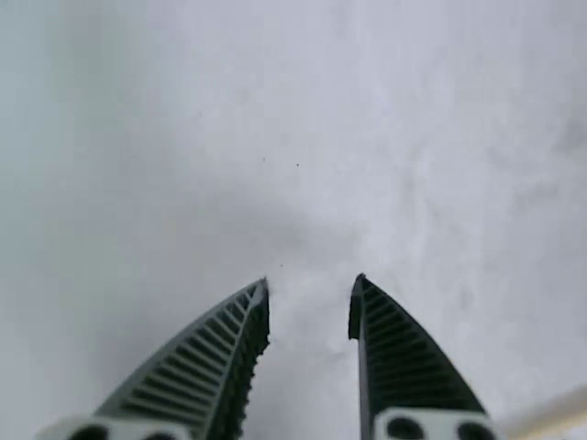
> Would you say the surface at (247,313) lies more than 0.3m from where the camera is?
no
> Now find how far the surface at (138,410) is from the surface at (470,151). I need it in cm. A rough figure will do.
approx 12cm
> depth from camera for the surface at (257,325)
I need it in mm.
Maybe 116mm.
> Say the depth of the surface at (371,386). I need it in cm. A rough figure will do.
Estimated at 9cm.
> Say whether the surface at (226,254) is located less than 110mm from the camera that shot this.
no
